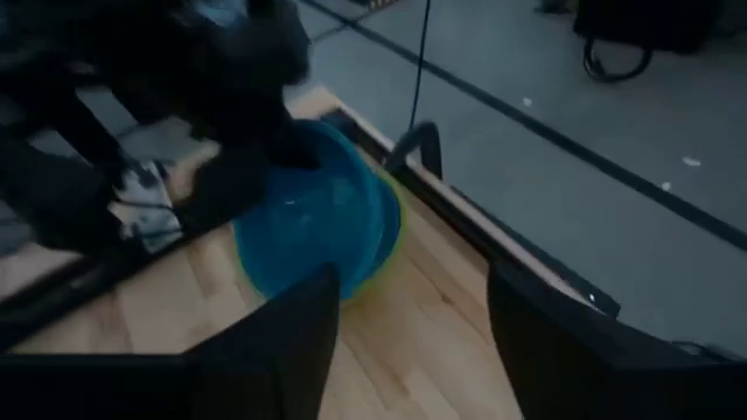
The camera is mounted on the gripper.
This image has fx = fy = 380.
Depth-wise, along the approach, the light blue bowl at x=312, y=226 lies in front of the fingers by 274 mm.
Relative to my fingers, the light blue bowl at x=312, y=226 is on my left.
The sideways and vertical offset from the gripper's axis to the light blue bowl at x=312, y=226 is 78 mm to the left and 100 mm down.
